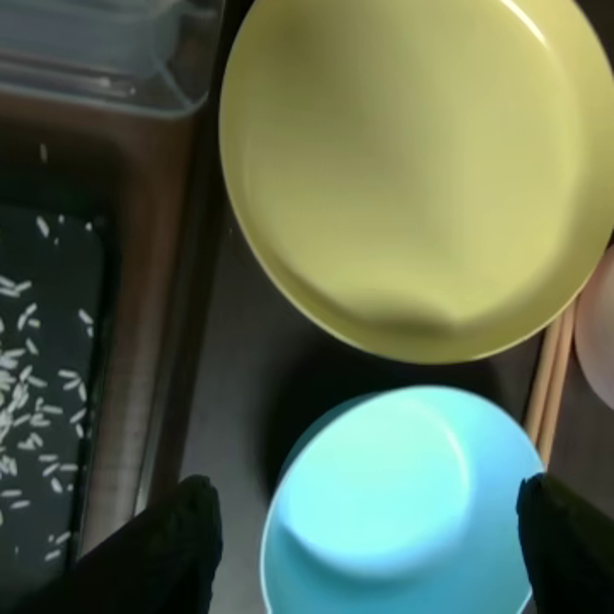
1. From fingertips to the yellow plate seen at 423,120, what's the distance? Use a full sentence.
The Euclidean distance from the gripper fingertips to the yellow plate seen at 423,120 is 0.197 metres.
2. distance gripper fingertips→the blue bowl seen at 389,531? Use a full sentence.
The distance from the fingertips to the blue bowl seen at 389,531 is 0.176 metres.
